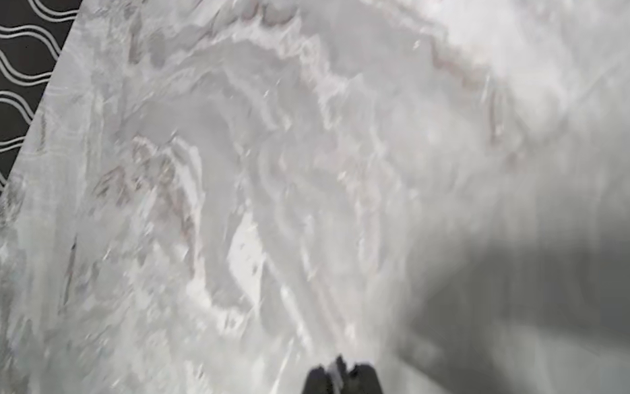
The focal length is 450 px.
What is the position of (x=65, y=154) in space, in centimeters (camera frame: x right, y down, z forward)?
(-20.9, -3.6, 39.3)

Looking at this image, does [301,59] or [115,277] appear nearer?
[301,59]

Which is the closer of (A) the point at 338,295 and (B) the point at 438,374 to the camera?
(B) the point at 438,374

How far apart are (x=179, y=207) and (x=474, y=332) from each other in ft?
0.52

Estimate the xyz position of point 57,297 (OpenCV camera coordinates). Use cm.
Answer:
(-16.5, 5.8, 31.3)

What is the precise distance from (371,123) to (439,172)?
1.28 inches

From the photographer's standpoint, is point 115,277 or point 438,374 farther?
point 115,277

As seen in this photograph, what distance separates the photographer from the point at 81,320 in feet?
0.90

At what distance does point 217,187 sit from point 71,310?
0.15 meters

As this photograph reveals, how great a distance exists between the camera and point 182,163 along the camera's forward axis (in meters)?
0.24

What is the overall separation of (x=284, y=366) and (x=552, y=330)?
0.278 ft

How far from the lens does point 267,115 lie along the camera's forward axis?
193mm

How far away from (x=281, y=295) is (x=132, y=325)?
0.11 meters

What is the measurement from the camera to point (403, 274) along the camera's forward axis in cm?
12.7

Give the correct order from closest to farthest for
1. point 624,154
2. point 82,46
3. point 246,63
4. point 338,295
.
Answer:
point 624,154 < point 338,295 < point 246,63 < point 82,46

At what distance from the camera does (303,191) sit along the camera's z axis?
16.5cm

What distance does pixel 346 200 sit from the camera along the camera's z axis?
0.15 m

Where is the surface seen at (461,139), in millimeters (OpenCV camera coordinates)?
(41, -15, 122)

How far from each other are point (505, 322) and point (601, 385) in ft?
0.07

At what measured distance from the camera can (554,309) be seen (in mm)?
98

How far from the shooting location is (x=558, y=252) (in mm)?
99

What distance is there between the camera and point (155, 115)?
0.28 m

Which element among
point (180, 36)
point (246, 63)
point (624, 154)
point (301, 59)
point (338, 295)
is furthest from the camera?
point (180, 36)
